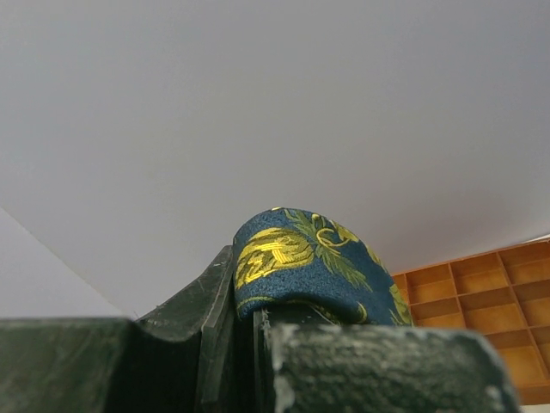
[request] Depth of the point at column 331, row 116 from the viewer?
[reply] Estimated at 62.1 cm.
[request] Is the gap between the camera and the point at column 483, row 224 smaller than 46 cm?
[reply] No.
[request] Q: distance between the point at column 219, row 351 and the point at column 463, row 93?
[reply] It comes to 63.5 cm.
